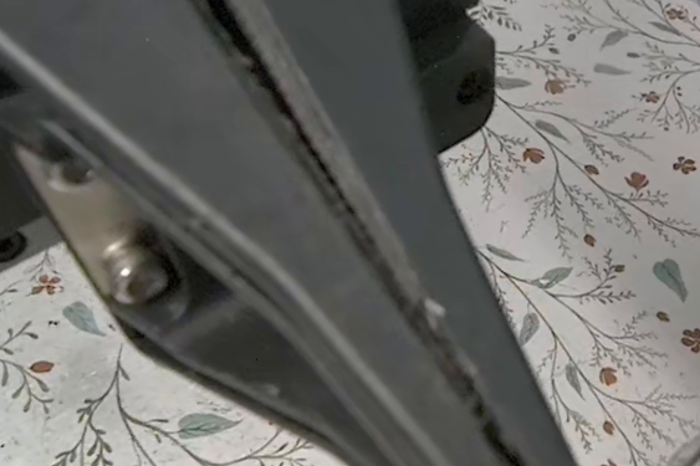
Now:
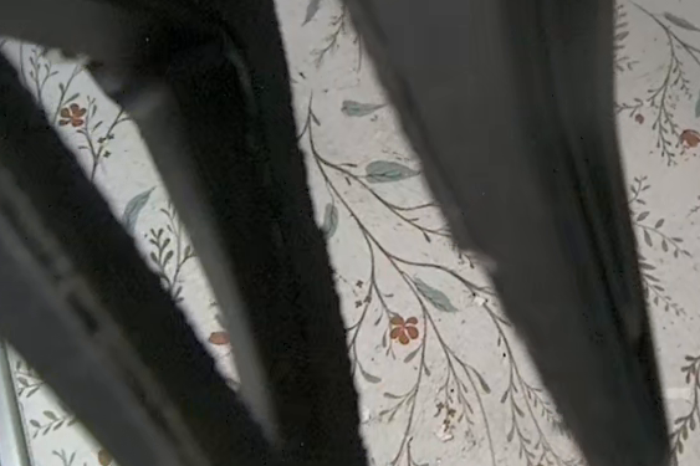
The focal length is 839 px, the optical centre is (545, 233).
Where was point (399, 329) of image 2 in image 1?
out of view
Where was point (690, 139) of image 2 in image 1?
hidden
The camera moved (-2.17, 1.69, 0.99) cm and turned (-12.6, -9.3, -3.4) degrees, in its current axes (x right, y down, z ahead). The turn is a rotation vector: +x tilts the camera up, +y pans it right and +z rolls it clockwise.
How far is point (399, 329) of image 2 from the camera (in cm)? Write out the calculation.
Match in image 1: out of view, so can't triangulate
Depth: about 41.8 cm
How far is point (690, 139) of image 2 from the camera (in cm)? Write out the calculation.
Match in image 1: hidden, so can't triangulate
Depth: about 46.9 cm
